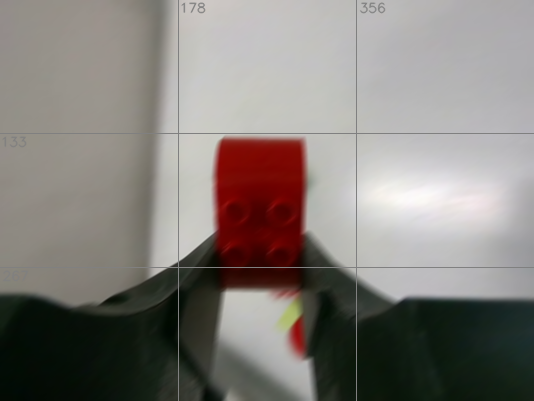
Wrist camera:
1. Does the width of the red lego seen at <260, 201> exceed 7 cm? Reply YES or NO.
NO.
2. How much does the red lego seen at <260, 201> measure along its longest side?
5.7 cm.
